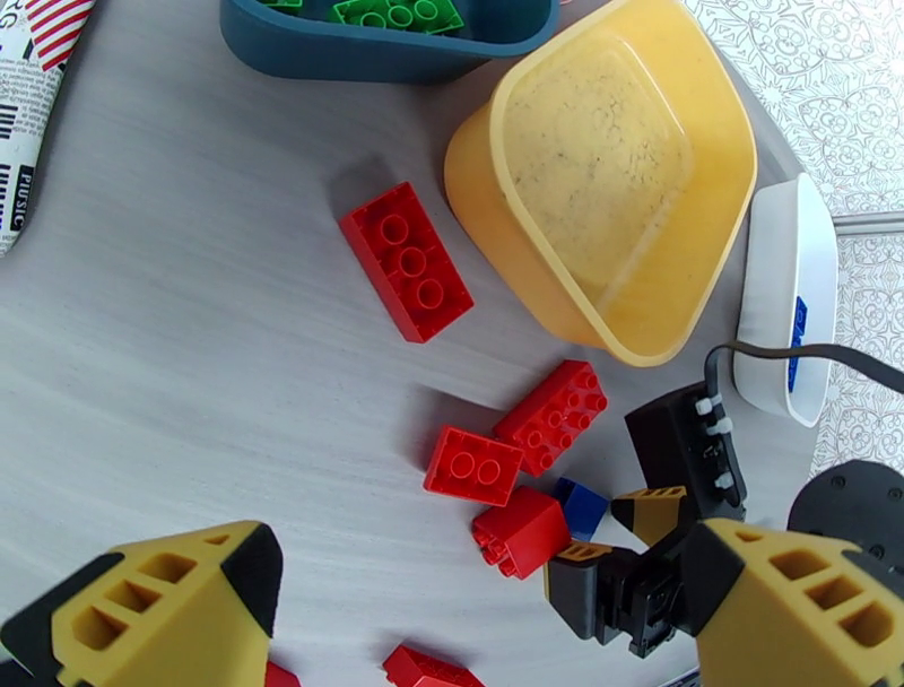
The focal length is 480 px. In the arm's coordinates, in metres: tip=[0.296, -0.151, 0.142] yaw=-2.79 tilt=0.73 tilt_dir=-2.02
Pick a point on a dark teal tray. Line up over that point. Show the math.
Dark teal tray: at (373, 54)
Going straight down, the gripper lands at: (310, 440)
Gap right in the picture ≈ 0.004 m
Gap up in the picture ≈ 0.156 m
Picture right, in the arm's axes = (cos(yaw), sin(yaw)) = (cos(-2.79), sin(-2.79)) = (-0.939, -0.344)
Picture up, in the arm's axes = (-sin(yaw), cos(yaw)) = (0.344, -0.939)
Move = gap right × picture right + gap up × picture up = 0.004 × (-0.939, -0.344) + 0.156 × (0.344, -0.939) = (0.050, -0.148) m
New position = tip + move = (0.296, -0.151) + (0.050, -0.148) = (0.346, -0.299) m
Distance to move = √(0.050² + (-0.148)²) = 0.156 m
Lined up before the move (within 0.02 m)? 0.156 ≥ 0.02, so no
